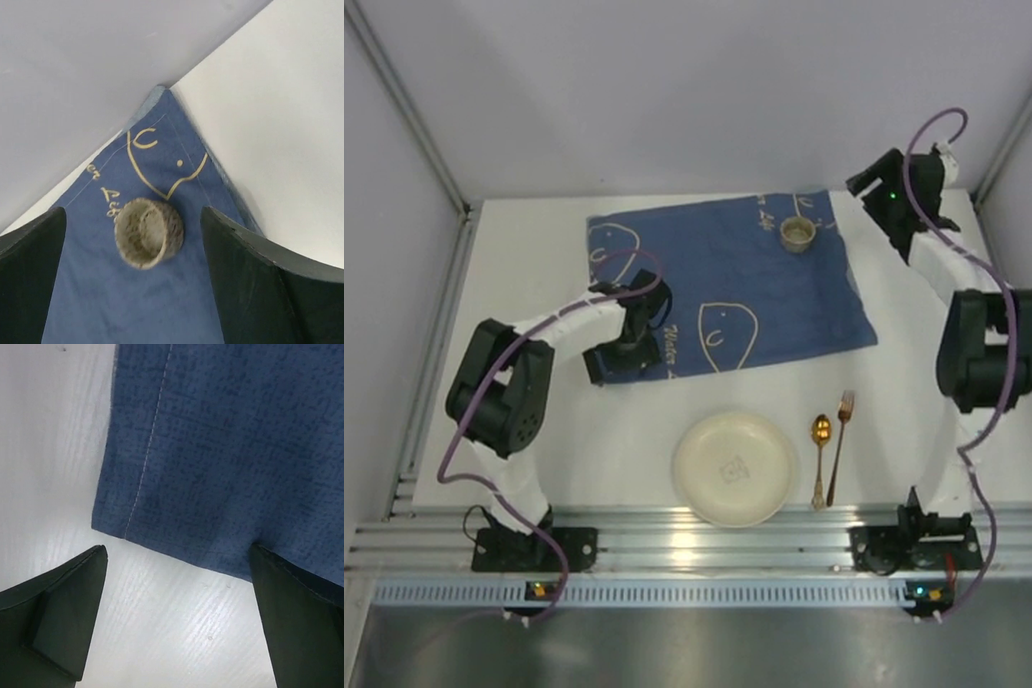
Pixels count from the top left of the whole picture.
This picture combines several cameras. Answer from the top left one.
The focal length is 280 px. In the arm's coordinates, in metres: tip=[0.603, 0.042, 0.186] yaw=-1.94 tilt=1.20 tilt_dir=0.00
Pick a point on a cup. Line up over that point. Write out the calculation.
Cup: pixel (148, 233)
Where the gripper would land: (245, 218)
Offset right in the image ~ -0.109 m
Offset up in the image ~ -0.014 m
Image right, in the arm's axes = (cos(yaw), sin(yaw)) = (cos(-1.94), sin(-1.94)) = (-0.361, -0.933)
Image up, in the arm's axes = (-sin(yaw), cos(yaw)) = (0.933, -0.361)
Move = offset right * image right + offset up * image up = -0.109 * (-0.361, -0.933) + (-0.014) * (0.933, -0.361) = (0.026, 0.107) m
New position = tip + move = (0.603, 0.042) + (0.026, 0.107) = (0.629, 0.149) m
Length of the move = sqrt(0.026**2 + 0.107**2) = 0.110 m
Lined up to begin with (within 0.02 m)? 0.110 >= 0.02, so no
